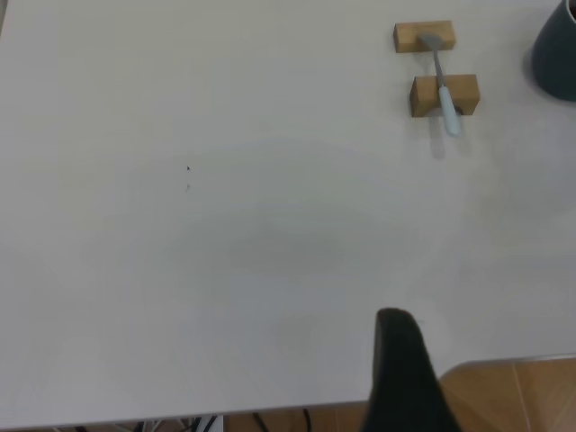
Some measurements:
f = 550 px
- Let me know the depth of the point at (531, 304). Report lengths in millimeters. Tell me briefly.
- Roughly 474 millimetres.
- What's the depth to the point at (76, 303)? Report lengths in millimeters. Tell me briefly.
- 493 millimetres, roughly.
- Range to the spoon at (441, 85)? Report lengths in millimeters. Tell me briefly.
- It's roughly 534 millimetres from the lens.
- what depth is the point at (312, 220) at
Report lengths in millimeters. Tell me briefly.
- Approximately 518 millimetres.
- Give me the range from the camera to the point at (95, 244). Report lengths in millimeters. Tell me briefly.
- 517 millimetres or so.
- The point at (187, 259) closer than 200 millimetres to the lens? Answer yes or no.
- No.
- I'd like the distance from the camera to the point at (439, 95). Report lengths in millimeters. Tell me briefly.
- 534 millimetres.
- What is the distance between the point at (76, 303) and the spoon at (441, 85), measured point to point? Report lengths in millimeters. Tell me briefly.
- I'd say 394 millimetres.
